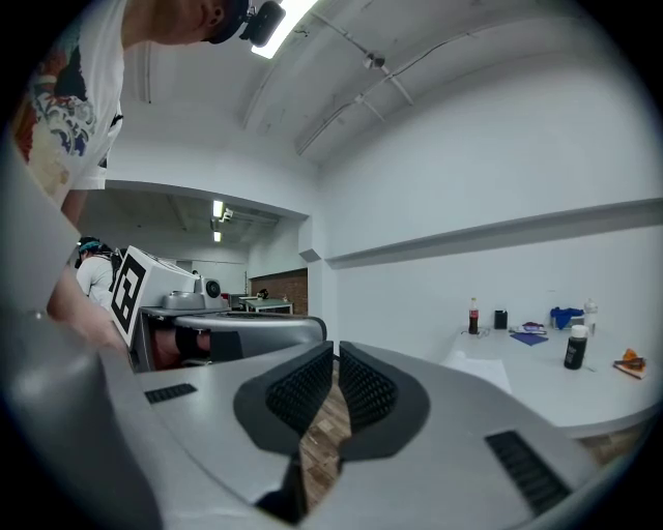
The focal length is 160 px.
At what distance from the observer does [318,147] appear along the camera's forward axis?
2.037 meters

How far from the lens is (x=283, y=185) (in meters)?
1.985

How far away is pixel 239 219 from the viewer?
3620mm

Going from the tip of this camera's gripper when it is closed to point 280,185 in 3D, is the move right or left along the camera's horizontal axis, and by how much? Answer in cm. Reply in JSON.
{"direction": "left", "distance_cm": 72.7}

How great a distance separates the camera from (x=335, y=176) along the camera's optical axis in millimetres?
2107

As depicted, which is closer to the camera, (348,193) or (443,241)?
(443,241)

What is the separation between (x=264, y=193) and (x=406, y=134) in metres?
1.801

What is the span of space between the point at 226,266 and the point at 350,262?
543.8cm

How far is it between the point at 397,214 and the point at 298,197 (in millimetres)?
1433

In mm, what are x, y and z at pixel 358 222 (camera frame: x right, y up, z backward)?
(289, 506, -1734)

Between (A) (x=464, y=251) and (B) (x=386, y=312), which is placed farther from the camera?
(B) (x=386, y=312)

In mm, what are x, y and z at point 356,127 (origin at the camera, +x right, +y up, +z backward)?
(313, 1867, -1687)

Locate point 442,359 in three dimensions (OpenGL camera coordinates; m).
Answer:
(0.943, -0.808, -1.070)

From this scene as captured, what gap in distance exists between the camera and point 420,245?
4.408 ft

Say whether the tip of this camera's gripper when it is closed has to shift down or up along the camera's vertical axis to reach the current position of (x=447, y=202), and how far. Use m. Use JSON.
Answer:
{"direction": "up", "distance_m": 0.561}

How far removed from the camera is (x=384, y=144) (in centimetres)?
147.0

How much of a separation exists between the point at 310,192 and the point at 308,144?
2.351 feet

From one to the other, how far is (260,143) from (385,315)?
2.762 meters

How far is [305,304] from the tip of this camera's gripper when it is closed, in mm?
2903

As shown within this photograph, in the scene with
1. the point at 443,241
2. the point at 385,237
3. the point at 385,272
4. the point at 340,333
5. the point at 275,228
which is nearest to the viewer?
the point at 443,241

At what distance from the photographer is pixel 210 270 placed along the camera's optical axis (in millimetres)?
4949

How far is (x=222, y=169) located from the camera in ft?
4.833

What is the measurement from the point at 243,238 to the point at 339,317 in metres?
5.332

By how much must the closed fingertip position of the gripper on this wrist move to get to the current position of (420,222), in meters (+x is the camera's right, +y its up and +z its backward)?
(0.740, 0.430, -1.097)

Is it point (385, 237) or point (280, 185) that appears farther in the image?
point (280, 185)

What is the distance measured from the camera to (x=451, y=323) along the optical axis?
1.073 meters

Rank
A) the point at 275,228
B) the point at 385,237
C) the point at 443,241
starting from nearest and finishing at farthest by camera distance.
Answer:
the point at 443,241
the point at 385,237
the point at 275,228
